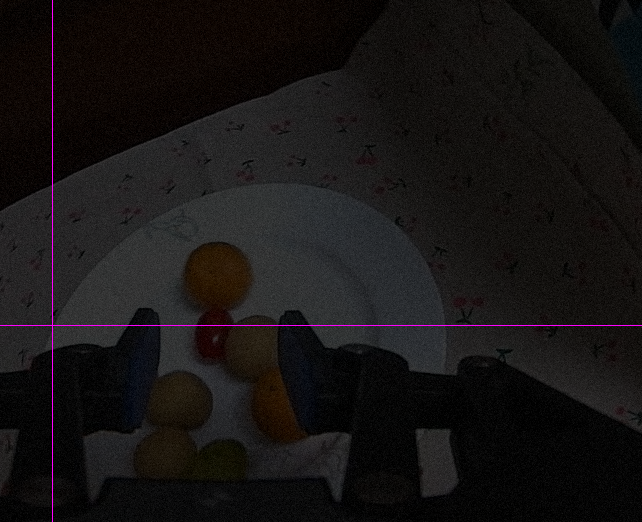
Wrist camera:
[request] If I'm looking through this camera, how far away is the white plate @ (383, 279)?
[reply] 27.1 cm
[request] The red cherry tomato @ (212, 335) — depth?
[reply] 26.4 cm
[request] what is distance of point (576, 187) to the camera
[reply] 24.5 cm
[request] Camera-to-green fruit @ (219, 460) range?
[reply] 21.8 cm
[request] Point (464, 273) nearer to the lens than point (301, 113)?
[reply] Yep
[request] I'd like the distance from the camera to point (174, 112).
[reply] 41.2 cm
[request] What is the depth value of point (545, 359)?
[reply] 23.7 cm
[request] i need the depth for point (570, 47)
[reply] 22.2 cm
